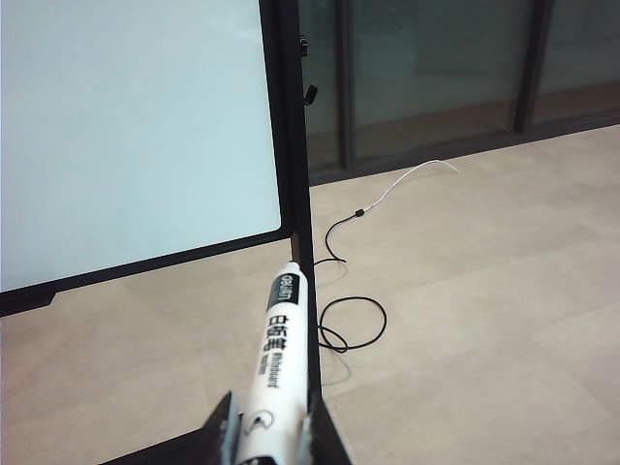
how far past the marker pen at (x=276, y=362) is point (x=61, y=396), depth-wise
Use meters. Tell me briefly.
Around 1.1 metres, I think.
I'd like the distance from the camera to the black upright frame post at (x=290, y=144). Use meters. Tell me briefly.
About 0.5 metres from the camera.
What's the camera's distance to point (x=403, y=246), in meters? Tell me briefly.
I'd estimate 1.7 metres.
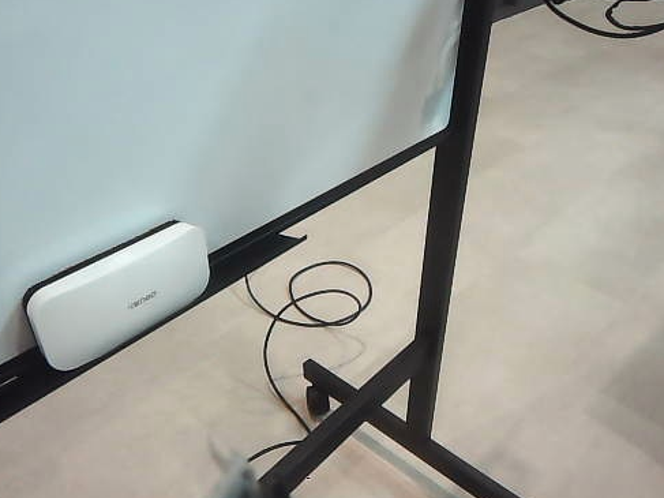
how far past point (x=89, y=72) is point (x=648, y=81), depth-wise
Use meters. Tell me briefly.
Around 2.3 metres, I think.
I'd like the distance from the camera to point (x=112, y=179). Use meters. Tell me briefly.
About 0.4 metres from the camera.
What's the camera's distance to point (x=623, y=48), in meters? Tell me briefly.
I'd estimate 3.0 metres.
